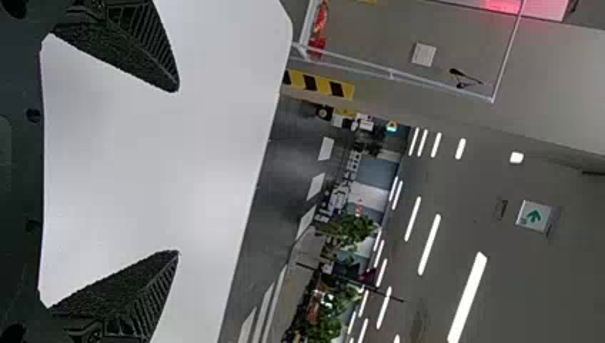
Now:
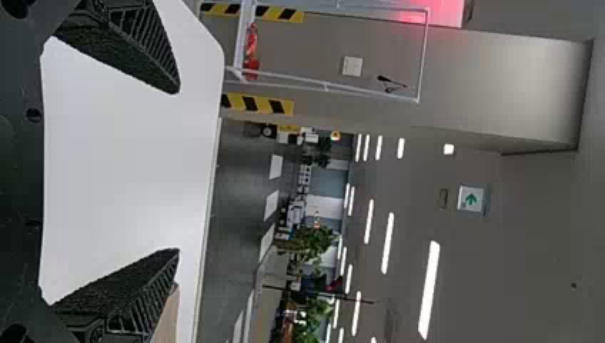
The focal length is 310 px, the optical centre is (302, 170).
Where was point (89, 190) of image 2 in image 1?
[142, 159]
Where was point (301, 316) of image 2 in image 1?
[328, 299]
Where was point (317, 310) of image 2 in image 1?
[345, 296]
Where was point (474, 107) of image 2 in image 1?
[560, 116]
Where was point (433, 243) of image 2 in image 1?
[479, 255]
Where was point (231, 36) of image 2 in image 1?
[302, 10]
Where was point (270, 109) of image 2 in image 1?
[329, 91]
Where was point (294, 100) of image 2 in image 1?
[355, 85]
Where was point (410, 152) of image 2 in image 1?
[471, 154]
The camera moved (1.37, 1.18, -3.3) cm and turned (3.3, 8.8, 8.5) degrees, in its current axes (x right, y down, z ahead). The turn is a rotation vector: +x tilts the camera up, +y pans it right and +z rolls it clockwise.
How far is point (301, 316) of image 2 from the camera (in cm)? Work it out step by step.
Match in image 1: (328, 299)
Lens distortion: small
With the camera's turn undone = (328, 299) rotated by (-3.3, -8.8, -8.5) degrees = (301, 318)
Shift in y = 318 - 316 = 2 px, too small to triangulate
Estimated depth ≈ 939.1 cm
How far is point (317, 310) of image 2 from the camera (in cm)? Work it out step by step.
Match in image 1: (345, 296)
Lens distortion: small
With the camera's turn undone = (345, 296) rotated by (-3.3, -8.8, -8.5) degrees = (317, 311)
Shift in y = 311 - 310 = 1 px, too small to triangulate
Estimated depth ≈ 941.4 cm
